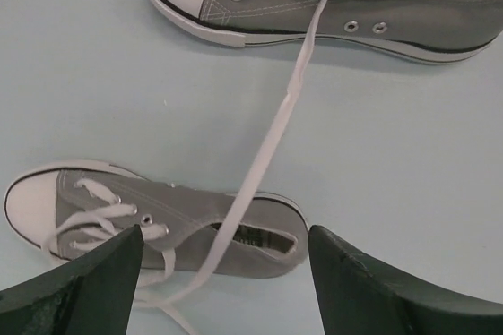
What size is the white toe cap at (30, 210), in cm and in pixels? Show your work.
Physical size ~ 5.2 cm
Edges: (30, 240), (32, 176)
Size in the image = sqrt((32 - 30)**2 + (240 - 176)**2) = 64 px
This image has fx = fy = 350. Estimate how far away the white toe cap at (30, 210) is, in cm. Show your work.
Depth = focal length * physical size / size in the image = 350 * 5.2 / 64 = 28.4 cm
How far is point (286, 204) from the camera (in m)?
0.258
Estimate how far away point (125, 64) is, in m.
0.296
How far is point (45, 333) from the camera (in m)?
0.072
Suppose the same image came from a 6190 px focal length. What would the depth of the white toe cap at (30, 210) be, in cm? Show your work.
Depth = focal length * physical size / size in the image = 6190 * 5.2 / 64 = 502.9 cm
